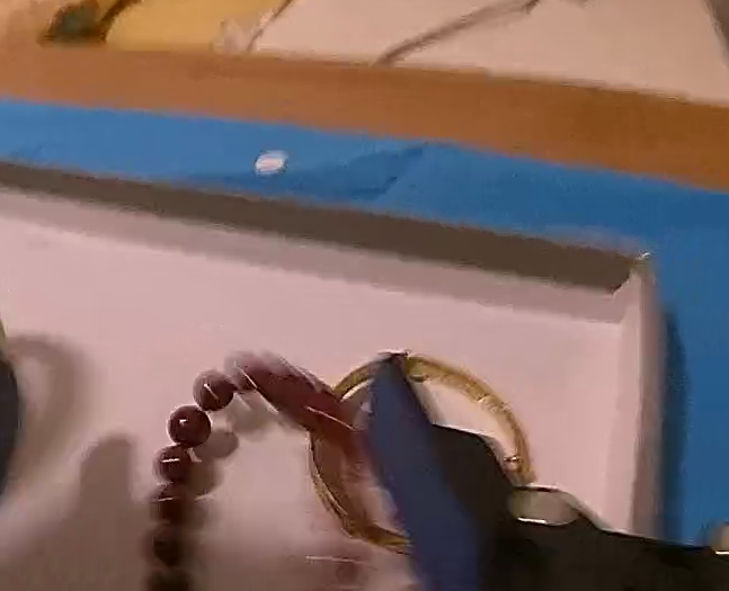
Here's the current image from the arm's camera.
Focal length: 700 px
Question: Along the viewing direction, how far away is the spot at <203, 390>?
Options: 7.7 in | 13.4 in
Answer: 7.7 in

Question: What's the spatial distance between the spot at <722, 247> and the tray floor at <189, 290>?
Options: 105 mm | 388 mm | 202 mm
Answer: 202 mm

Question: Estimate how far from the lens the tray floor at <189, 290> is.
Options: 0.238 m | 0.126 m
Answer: 0.238 m

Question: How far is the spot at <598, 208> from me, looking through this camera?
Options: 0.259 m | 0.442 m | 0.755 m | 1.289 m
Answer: 0.259 m

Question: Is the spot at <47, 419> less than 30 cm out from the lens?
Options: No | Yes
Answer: Yes

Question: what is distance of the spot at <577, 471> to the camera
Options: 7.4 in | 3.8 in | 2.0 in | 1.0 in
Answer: 7.4 in

